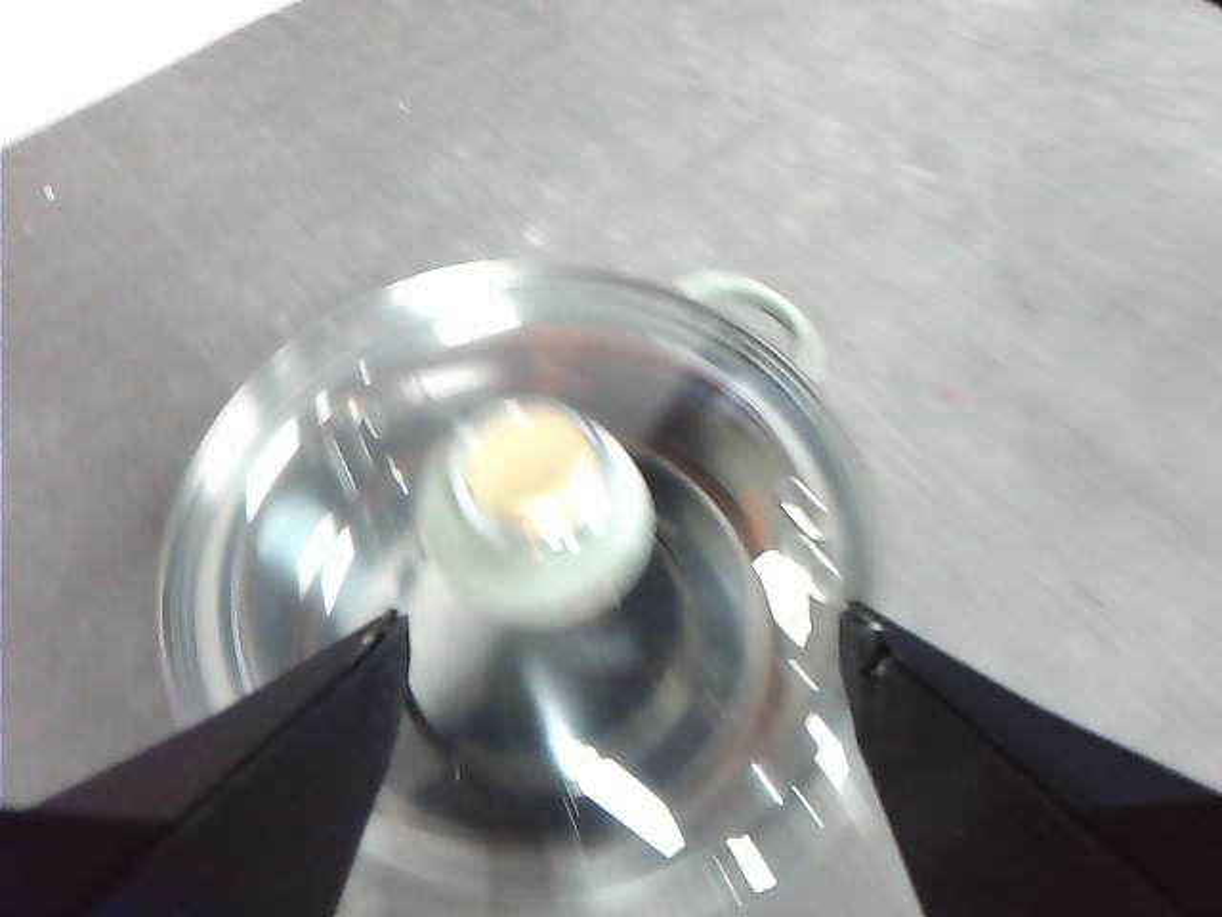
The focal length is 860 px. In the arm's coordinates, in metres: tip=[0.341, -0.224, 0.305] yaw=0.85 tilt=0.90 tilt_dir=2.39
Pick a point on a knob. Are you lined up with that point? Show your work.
Knob: at (535, 505)
Spot straight below the gripper: (601, 865)
Error right in the picture ≈ -0.022 m
Error up in the picture ≈ 0.071 m
Picture right, in the arm's axes = (cos(yaw), sin(yaw)) = (cos(0.85), sin(0.85)) = (0.660, 0.751)
Picture up, in the arm's axes = (-sin(yaw), cos(yaw)) = (-0.751, 0.660)
Move = error right × picture right + error up × picture up = -0.022 × (0.660, 0.751) + 0.071 × (-0.751, 0.660) = (-0.068, 0.030) m
Target = tip + move = (0.341, -0.224) + (-0.068, 0.030) = (0.273, -0.194) m
Distance to move = √((-0.068)² + 0.030²) = 0.074 m
Lined up (within 0.02 m)? 0.074 ≥ 0.02, so no
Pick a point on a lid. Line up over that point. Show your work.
Lid: at (289, 497)
Spot straight below the gripper: (601, 865)
Error right in the picture ≈ -0.118 m
Error up in the picture ≈ 0.109 m
Picture right, in the arm's axes = (cos(yaw), sin(yaw)) = (cos(0.85), sin(0.85)) = (0.660, 0.751)
Picture up, in the arm's axes = (-sin(yaw), cos(yaw)) = (-0.751, 0.660)
Move = error right × picture right + error up × picture up = -0.118 × (0.660, 0.751) + 0.109 × (-0.751, 0.660) = (-0.160, -0.017) m
Target = tip + move = (0.341, -0.224) + (-0.160, -0.017) = (0.181, -0.241) m
Distance to move = √((-0.160)² + (-0.017)²) = 0.161 m
Lined up before the move (within 0.02 m)? 0.161 ≥ 0.02, so no
